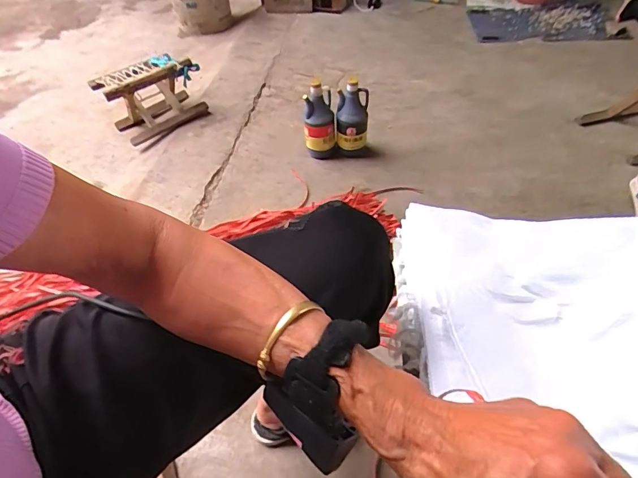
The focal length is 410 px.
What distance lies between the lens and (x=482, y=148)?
1012 mm

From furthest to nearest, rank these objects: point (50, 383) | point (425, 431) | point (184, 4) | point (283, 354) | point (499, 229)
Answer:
point (184, 4) > point (499, 229) > point (50, 383) > point (283, 354) > point (425, 431)

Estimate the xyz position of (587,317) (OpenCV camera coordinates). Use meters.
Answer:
(0.277, 0.081, 0.422)

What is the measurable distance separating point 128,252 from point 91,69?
1.858 m

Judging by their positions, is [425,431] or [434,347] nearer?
[425,431]

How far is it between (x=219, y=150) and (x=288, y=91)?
375mm

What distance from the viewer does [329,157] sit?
1.102 metres

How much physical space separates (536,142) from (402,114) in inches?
14.09

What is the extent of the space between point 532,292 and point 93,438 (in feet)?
1.408

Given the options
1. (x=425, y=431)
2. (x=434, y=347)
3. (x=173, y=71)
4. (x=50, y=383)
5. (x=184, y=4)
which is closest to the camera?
(x=425, y=431)

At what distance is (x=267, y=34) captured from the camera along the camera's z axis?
1817mm

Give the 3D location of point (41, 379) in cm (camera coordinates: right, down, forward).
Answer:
(-20.9, 10.6, 30.9)

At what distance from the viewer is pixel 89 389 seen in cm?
31.2

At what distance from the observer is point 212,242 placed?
11.39 inches

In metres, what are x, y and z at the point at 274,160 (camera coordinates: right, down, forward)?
(-0.122, -0.215, 1.126)

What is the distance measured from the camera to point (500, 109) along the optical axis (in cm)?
105.3

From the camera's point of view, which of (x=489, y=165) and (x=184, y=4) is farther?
(x=184, y=4)

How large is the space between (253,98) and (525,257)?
3.726 ft

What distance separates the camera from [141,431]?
32.2 cm

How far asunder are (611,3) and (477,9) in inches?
13.70

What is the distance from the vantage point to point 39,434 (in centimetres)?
30.3

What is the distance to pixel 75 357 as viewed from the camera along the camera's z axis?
312mm

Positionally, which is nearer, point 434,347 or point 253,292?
point 253,292
